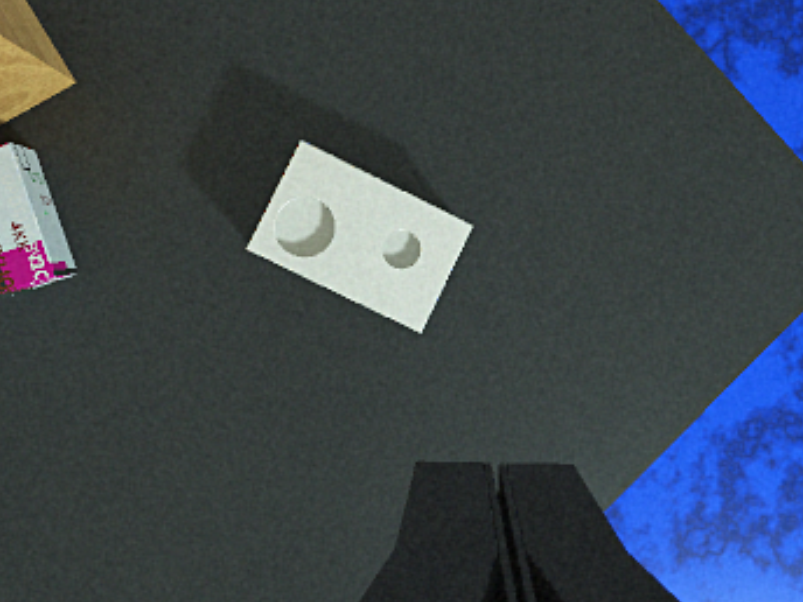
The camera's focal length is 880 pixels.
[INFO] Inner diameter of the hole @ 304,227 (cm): 2.8
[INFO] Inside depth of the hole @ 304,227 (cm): 0.7
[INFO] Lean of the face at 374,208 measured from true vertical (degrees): 90
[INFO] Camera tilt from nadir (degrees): 5
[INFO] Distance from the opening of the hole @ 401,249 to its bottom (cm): 0.6
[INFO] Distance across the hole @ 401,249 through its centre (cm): 1.8
